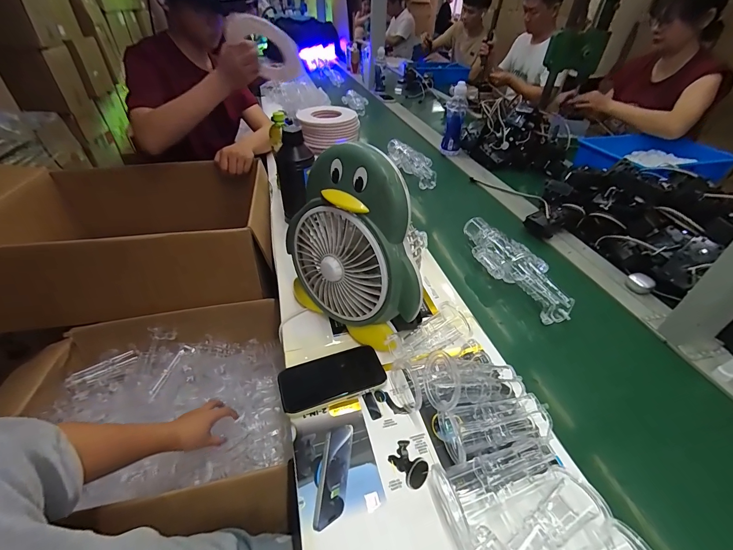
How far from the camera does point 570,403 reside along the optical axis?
0.576m

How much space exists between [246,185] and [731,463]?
3.652 feet

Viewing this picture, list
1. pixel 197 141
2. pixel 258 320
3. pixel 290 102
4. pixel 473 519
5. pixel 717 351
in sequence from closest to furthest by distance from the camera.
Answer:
1. pixel 473 519
2. pixel 717 351
3. pixel 258 320
4. pixel 197 141
5. pixel 290 102

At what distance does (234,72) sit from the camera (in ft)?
2.798

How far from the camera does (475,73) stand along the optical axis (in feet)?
7.223

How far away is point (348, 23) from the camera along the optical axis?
7.658 ft

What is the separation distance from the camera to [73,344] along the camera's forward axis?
0.743m

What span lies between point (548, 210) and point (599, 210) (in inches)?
4.42

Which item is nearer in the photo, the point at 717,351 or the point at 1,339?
the point at 717,351

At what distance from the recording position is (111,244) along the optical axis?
2.298ft

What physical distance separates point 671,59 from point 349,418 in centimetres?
166.0

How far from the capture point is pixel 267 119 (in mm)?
1318

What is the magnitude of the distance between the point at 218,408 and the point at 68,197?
0.764m

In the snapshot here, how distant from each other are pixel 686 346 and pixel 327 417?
607 millimetres

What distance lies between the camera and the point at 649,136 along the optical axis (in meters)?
1.191

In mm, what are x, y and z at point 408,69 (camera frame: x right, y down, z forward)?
(251, -1236, 2022)

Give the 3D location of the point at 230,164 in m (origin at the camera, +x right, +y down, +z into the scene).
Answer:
(-0.403, -0.328, 0.994)

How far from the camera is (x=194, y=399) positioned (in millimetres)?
697

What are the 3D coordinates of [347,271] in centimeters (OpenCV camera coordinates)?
(-2.7, -0.5, 49.3)

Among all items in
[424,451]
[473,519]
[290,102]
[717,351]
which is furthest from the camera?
[290,102]

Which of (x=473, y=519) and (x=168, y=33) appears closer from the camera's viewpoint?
(x=473, y=519)

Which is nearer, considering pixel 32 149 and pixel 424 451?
pixel 424 451

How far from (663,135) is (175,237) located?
155.9 cm
